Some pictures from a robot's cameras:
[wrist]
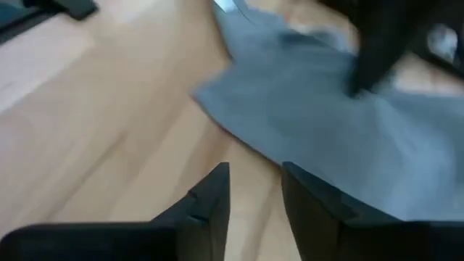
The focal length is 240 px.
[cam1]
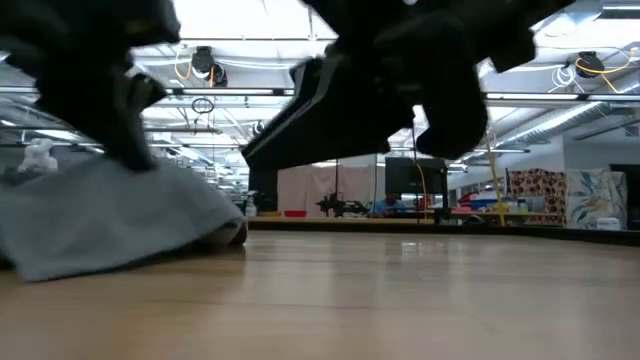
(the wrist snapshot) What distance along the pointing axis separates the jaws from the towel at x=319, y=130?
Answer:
3.3 inches
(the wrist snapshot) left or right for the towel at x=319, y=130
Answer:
right
